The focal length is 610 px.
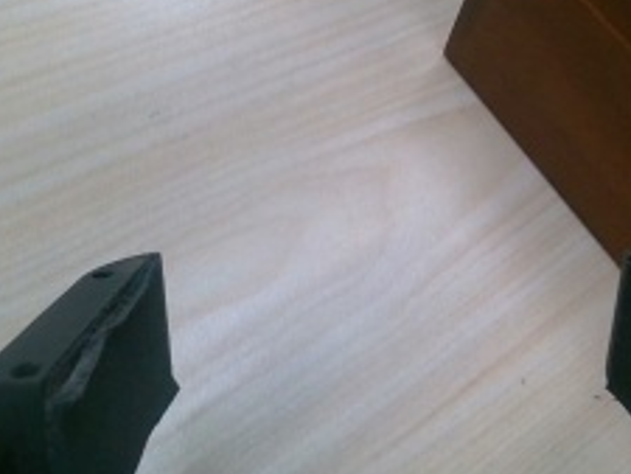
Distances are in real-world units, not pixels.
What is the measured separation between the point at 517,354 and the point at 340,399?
4.9 cm

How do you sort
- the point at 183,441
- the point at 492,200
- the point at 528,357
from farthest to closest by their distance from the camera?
the point at 492,200 → the point at 528,357 → the point at 183,441

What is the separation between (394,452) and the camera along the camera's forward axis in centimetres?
14.4

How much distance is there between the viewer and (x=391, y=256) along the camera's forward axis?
16.7cm

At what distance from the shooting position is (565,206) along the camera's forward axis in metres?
0.181

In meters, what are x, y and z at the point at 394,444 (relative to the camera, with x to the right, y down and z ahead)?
(0.019, 0.050, 0.145)

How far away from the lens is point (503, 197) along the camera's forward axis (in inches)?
7.08

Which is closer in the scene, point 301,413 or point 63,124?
point 301,413

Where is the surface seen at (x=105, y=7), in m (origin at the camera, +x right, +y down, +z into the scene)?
(-0.066, -0.072, 0.193)

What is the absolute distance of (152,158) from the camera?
0.562ft

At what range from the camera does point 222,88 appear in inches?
7.27

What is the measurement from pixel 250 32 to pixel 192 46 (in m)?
0.020

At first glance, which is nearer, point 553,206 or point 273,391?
point 273,391

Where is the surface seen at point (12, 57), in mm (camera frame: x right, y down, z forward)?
(-89, -53, 180)

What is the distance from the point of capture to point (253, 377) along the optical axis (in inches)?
5.81

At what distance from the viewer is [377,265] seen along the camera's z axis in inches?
6.51

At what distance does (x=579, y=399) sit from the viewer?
6.12 inches

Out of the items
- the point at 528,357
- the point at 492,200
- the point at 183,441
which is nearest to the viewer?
the point at 183,441

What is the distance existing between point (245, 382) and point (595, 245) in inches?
4.29

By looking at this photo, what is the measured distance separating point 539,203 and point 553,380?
0.054m

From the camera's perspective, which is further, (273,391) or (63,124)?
(63,124)

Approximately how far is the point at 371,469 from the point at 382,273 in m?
0.051

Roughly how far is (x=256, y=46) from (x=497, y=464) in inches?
5.52
